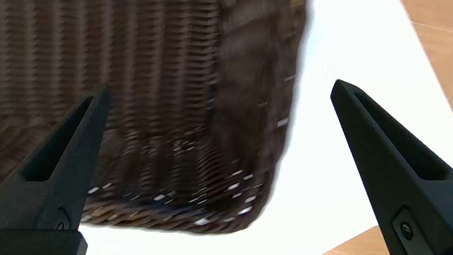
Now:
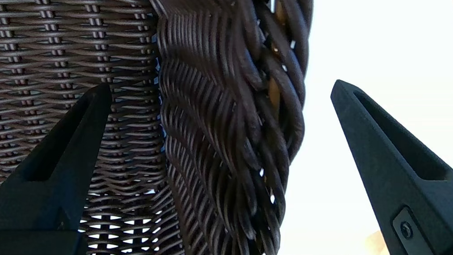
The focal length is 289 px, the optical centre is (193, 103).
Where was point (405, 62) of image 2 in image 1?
[388, 81]
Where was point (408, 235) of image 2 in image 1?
on the gripper
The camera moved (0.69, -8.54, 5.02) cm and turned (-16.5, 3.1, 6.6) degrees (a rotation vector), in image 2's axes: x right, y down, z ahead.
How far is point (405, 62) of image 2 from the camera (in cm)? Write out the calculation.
Same point in image 1: (388, 81)
Lens distortion: small
Without the rotation = (388, 81) rotated by (16.5, -3.1, -6.6) degrees = (371, -28)
Parallax in y = -28 - 62 = -90 px
Pixels from centre = -28 - 103 = -131 px
Depth = (focal length · move down - pixels from centre · move ahead) / parallax = (289 · (-8.54) - (-131) · 5.02) / (-90) = (-2468.06 - (-657.62)) / (-90) = -1810.44 / (-90) = 20.1 cm
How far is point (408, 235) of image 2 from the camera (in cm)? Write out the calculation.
Same point in image 1: it moves with the camera, so can't triangulate
Depth by eye ≈ 7.9 cm
